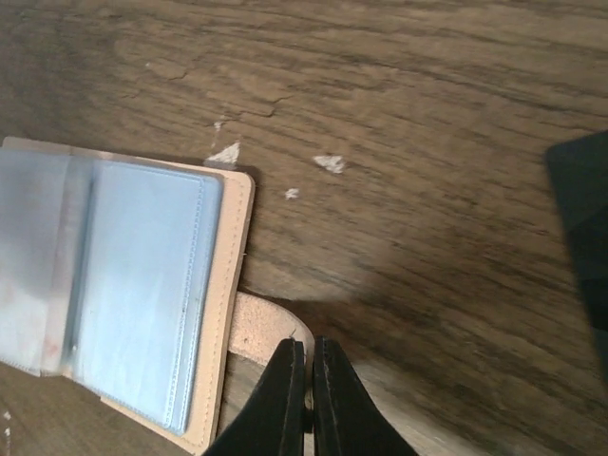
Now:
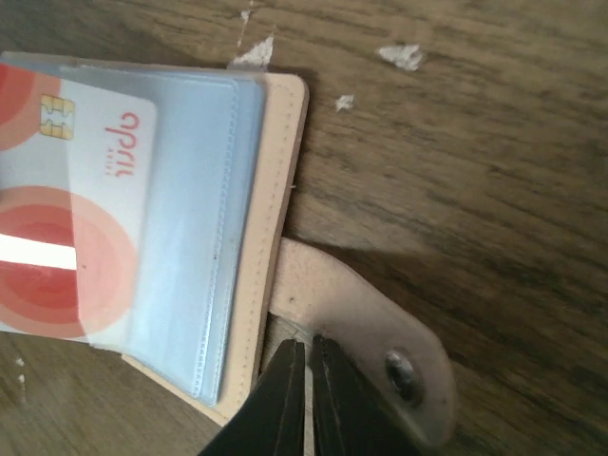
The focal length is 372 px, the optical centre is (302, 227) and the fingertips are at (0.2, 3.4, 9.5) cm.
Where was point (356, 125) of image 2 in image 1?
[300, 210]
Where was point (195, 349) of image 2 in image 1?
[166, 386]
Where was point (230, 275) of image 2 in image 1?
[195, 324]
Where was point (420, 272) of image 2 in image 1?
[350, 319]
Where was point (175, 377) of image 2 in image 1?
[148, 412]
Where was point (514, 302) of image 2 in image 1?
[414, 339]
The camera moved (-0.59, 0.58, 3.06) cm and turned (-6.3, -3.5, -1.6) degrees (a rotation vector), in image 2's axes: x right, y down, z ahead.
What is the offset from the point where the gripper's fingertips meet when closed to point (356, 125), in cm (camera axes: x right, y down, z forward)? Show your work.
Match in image 1: (300, 210)
Lens distortion: small
With the camera's turn undone = (300, 210) rotated by (6.3, 3.5, 1.6) degrees = (324, 169)
Disparity in y = 169 - 125 = 44 px
Pixels from centre = 169 - 227 = -58 px
Depth = (focal length * move down - pixels from centre * move ahead) / disparity = (372 * 0.58 - (-58) * 3.06) / 44 = (215.76 - (-177.48)) / 44 = 393.24 / 44 = 8.9 cm
Right of the camera = (x - centre x) * depth / focal length = (356 - 302) * 8.9 / 372 = 1.3 cm
Down from the camera = (y - centre y) * depth / focal length = (125 - 227) * 8.9 / 372 = -2.4 cm
From the fingertips = (right, down, depth) - fingertips = (1.3, -2.4, 8.9) - (0.2, 3.4, 9.5) = (1.1, -5.8, -0.6) cm
If I closed now, would that point be between the fingertips? no
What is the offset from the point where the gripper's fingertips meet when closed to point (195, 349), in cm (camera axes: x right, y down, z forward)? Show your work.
Match in image 1: (166, 386)
Lens distortion: too large to triangulate
Depth ~ 11.1 cm
Right of the camera = (x - centre x) * depth / focal length = (195 - 302) * 11.1 / 372 = -3.2 cm
Down from the camera = (y - centre y) * depth / focal length = (349 - 227) * 11.1 / 372 = 3.6 cm
From the fingertips = (right, down, depth) - fingertips = (-3.2, 3.6, 11.1) - (0.2, 3.4, 9.5) = (-3.4, 0.2, 1.6) cm
If I closed now, would that point be between the fingertips? maybe
